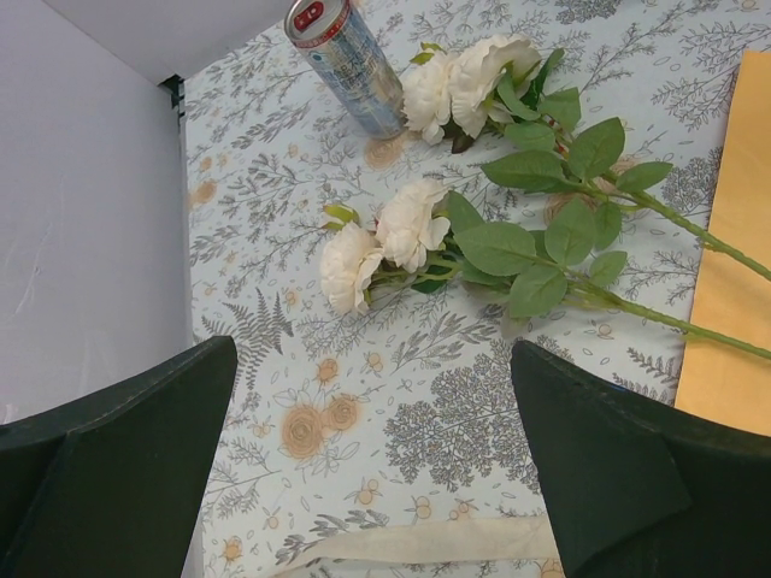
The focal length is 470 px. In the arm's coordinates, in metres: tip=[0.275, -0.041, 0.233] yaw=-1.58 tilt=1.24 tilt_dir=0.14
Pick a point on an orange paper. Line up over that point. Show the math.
Orange paper: pixel (724, 382)
Where the gripper would land: (498, 409)
Error right in the picture ~ 0.137 m
Error up in the picture ~ 0.010 m
Picture right, in the arm's axes = (cos(yaw), sin(yaw)) = (cos(-1.58), sin(-1.58)) = (-0.009, -1.000)
Picture up, in the arm's axes = (-sin(yaw), cos(yaw)) = (1.000, -0.009)
Move = error right * picture right + error up * picture up = 0.137 * (-0.009, -1.000) + 0.010 * (1.000, -0.009) = (0.009, -0.137) m
Goal = tip + move = (0.275, -0.041) + (0.009, -0.137) = (0.284, -0.178) m
Length of the move = sqrt(0.009**2 + (-0.137)**2) = 0.137 m
Lined up before moving (within 0.02 m)? 0.137 >= 0.02, so no
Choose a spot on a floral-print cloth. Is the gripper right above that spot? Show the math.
Floral-print cloth: pixel (376, 420)
Where the gripper would land: (498, 409)
Error right in the picture ~ -0.097 m
Error up in the picture ~ -0.005 m
Picture right, in the arm's axes = (cos(yaw), sin(yaw)) = (cos(-1.58), sin(-1.58)) = (-0.009, -1.000)
Picture up, in the arm's axes = (-sin(yaw), cos(yaw)) = (1.000, -0.009)
Move = error right * picture right + error up * picture up = -0.097 * (-0.009, -1.000) + (-0.005) * (1.000, -0.009) = (-0.004, 0.097) m
Goal = tip + move = (0.275, -0.041) + (-0.004, 0.097) = (0.271, 0.056) m
Length of the move = sqrt((-0.004)**2 + 0.097**2) = 0.097 m
Lined up (within 0.02 m)? 0.097 >= 0.02, so no
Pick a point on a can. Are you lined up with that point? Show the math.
Can: pixel (328, 30)
Where the gripper would land: (498, 409)
Error right in the picture ~ -0.072 m
Error up in the picture ~ 0.248 m
Picture right, in the arm's axes = (cos(yaw), sin(yaw)) = (cos(-1.58), sin(-1.58)) = (-0.009, -1.000)
Picture up, in the arm's axes = (-sin(yaw), cos(yaw)) = (1.000, -0.009)
Move = error right * picture right + error up * picture up = -0.072 * (-0.009, -1.000) + 0.248 * (1.000, -0.009) = (0.249, 0.070) m
Goal = tip + move = (0.275, -0.041) + (0.249, 0.070) = (0.524, 0.029) m
Length of the move = sqrt(0.249**2 + 0.070**2) = 0.259 m
Lined up (within 0.02 m)? 0.259 >= 0.02, so no
